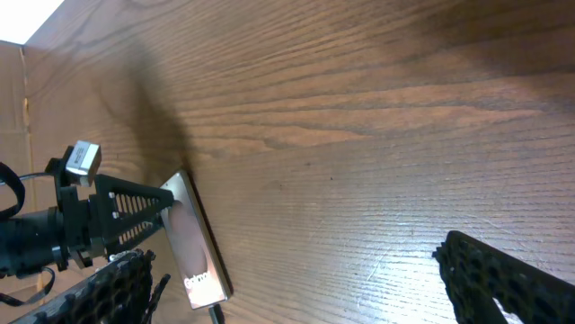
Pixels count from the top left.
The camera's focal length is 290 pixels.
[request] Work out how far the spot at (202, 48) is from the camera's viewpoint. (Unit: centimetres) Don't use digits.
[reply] Thirty-four centimetres
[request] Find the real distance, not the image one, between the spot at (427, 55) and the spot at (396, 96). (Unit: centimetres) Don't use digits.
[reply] Three centimetres
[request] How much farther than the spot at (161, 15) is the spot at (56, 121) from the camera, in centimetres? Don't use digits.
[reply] Twenty-four centimetres
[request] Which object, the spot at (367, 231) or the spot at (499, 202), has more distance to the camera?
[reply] The spot at (367, 231)
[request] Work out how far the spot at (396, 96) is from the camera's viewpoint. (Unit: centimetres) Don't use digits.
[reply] Twenty-one centimetres
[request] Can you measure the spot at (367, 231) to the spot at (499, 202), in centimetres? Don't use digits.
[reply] Nine centimetres
